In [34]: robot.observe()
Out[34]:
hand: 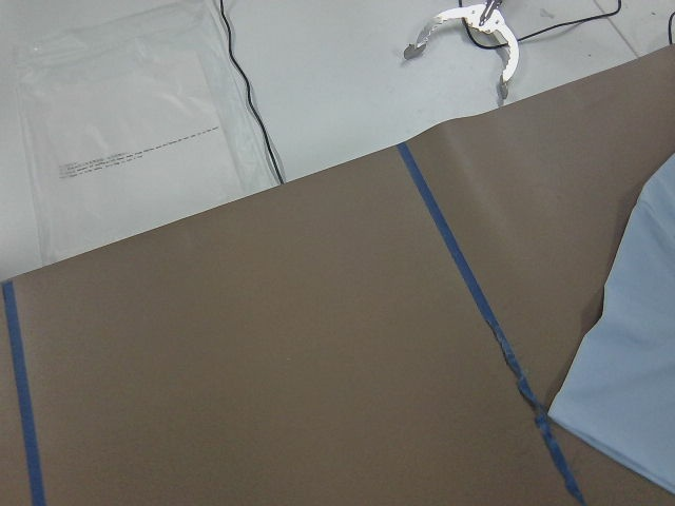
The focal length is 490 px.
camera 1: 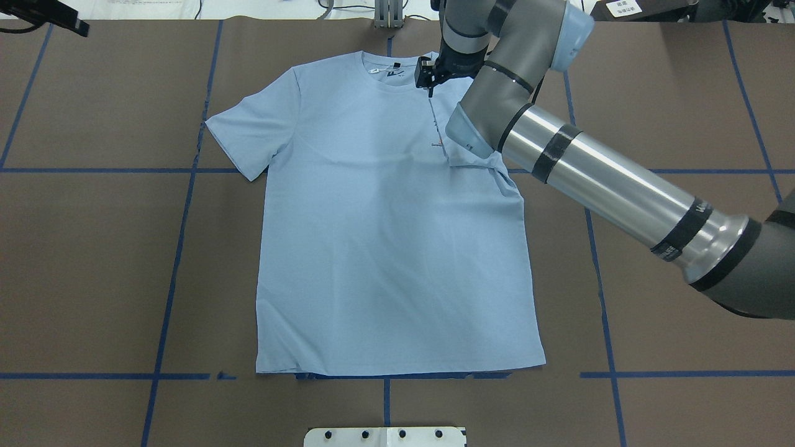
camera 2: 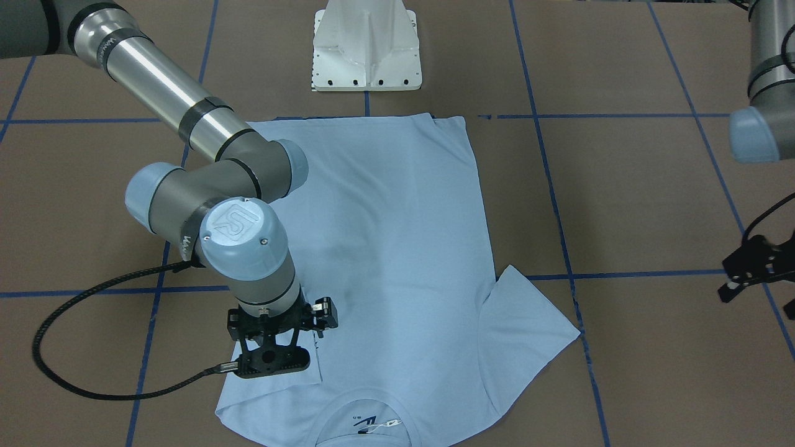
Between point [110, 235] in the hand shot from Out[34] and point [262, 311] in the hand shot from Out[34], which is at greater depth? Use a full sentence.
In terms of distance to the camera, between point [110, 235] in the hand shot from Out[34] and point [262, 311] in the hand shot from Out[34] the larger belongs to point [110, 235] in the hand shot from Out[34].
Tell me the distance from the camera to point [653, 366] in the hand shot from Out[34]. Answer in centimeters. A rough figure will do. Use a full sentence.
Seen from the camera, point [653, 366] in the hand shot from Out[34] lies at a depth of 43 cm.
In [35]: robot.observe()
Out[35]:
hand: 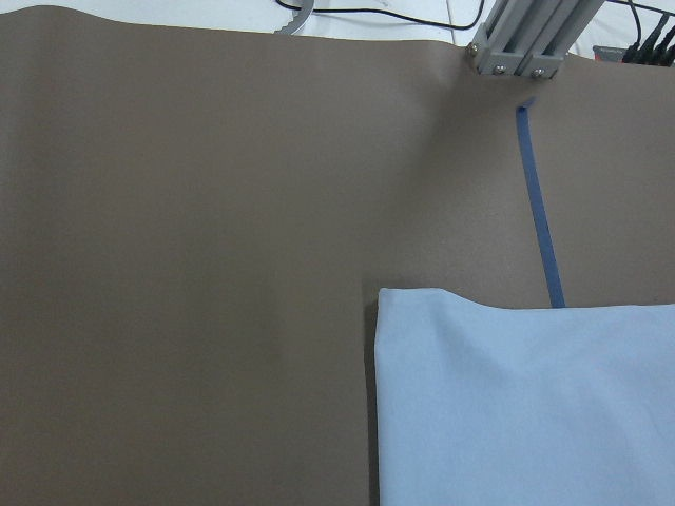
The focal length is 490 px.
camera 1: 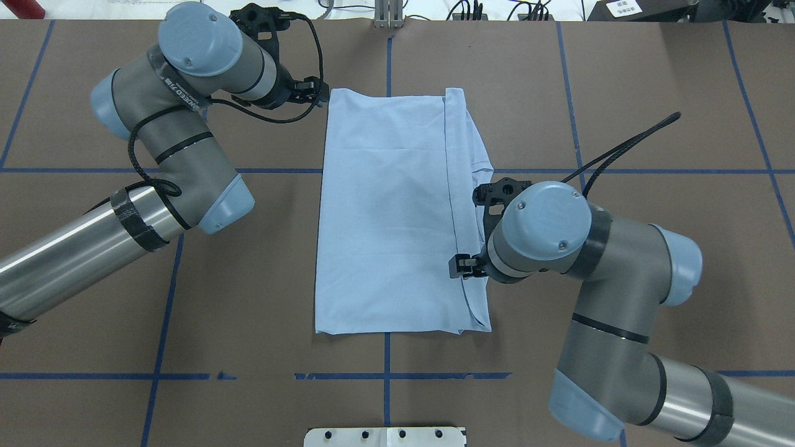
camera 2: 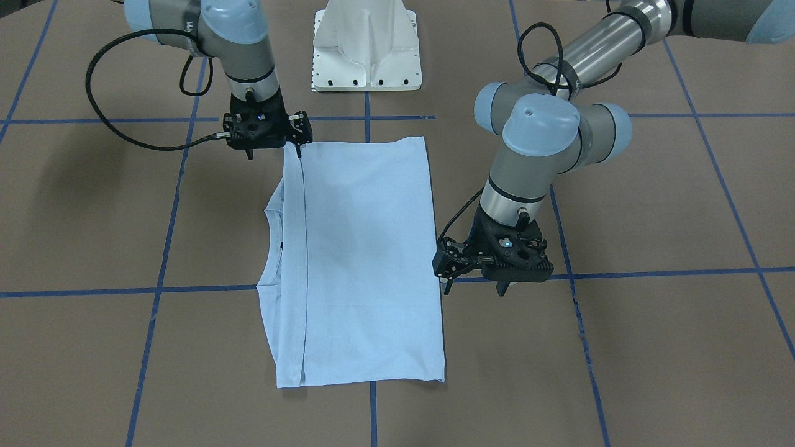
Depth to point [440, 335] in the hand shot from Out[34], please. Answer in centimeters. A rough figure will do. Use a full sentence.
The depth of point [440, 335] in the hand shot from Out[34] is 44 cm.
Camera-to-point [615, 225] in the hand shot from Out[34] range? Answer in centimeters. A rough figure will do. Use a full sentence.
From the lens, point [615, 225] in the hand shot from Out[34] is about 48 cm away.
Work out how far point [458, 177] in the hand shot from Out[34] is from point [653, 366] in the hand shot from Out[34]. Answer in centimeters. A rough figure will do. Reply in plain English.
Straight-line distance, point [458, 177] in the hand shot from Out[34] to point [653, 366] in the hand shot from Out[34]: 24 cm.
